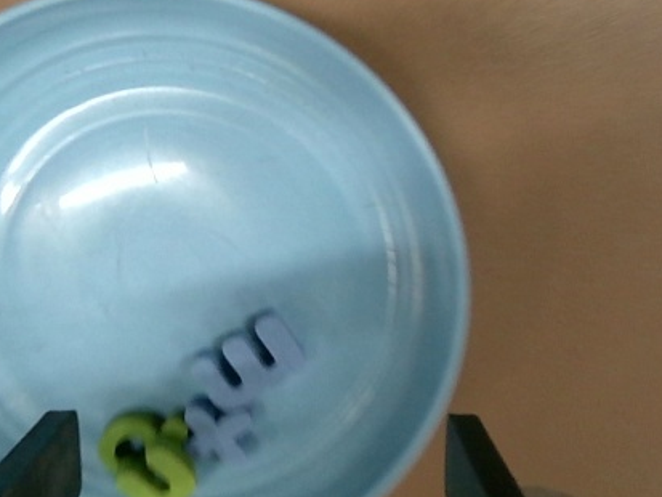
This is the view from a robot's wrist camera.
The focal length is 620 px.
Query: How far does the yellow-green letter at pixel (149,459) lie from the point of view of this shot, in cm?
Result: Close to 21.7 cm.
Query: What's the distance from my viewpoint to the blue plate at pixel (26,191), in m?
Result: Its depth is about 0.207 m.
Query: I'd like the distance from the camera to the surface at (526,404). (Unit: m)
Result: About 0.242 m.
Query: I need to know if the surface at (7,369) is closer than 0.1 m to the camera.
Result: Nope
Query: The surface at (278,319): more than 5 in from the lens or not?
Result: Yep
